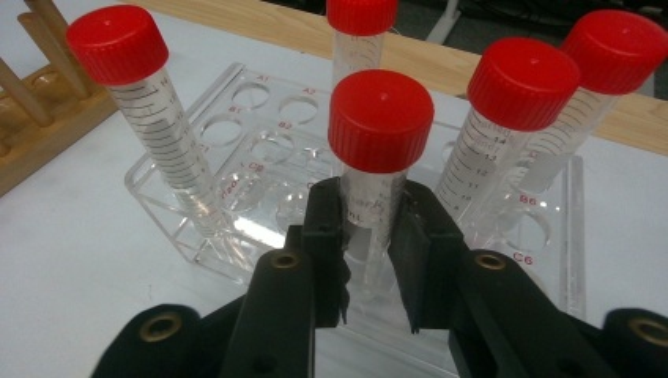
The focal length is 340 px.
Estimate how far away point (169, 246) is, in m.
0.19
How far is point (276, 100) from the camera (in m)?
0.15
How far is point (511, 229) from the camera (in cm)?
11.6
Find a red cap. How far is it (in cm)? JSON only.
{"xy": [114, 38], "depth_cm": 8.1}
